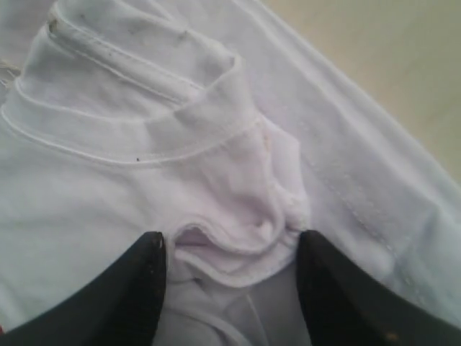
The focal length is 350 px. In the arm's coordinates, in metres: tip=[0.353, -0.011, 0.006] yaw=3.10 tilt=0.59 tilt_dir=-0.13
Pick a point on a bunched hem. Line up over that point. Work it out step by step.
Bunched hem: at (238, 241)
Where the gripper would land: (234, 259)
Error right in the image ≈ 0.001 m
Error up in the image ≈ 0.006 m
Image right, in the arm's axes = (cos(yaw), sin(yaw)) = (cos(3.10), sin(3.10)) = (-0.999, 0.042)
Image up, in the arm's axes = (-sin(yaw), cos(yaw)) = (-0.042, -0.999)
Move = error right × image right + error up × image up = 0.001 × (-0.999, 0.042) + 0.006 × (-0.042, -0.999) = (-0.001, -0.006) m
Target = tip + move = (0.353, -0.011) + (-0.001, -0.006) = (0.352, -0.017) m
Distance to move = √((-0.001)² + (-0.006)²) = 0.006 m
Lined up before moving (within 0.02 m)? 0.006 < 0.02, so yes
